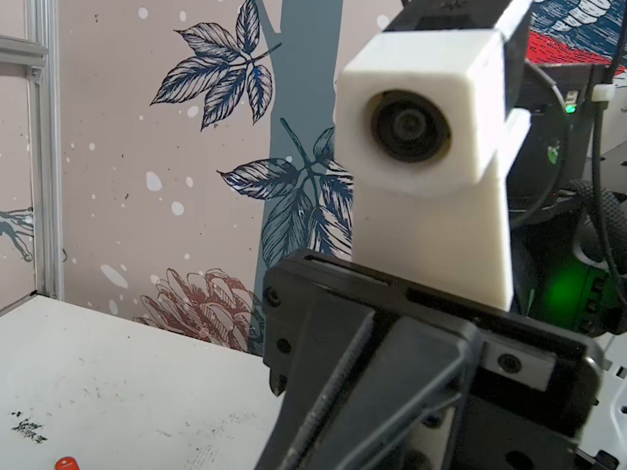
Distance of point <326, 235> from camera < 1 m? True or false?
True
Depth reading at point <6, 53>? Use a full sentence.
The photo places point <6, 53> at a depth of 0.591 m.
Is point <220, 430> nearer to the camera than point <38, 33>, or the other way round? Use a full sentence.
Checking point <38, 33> against point <220, 430>, the one with less depth is point <220, 430>.
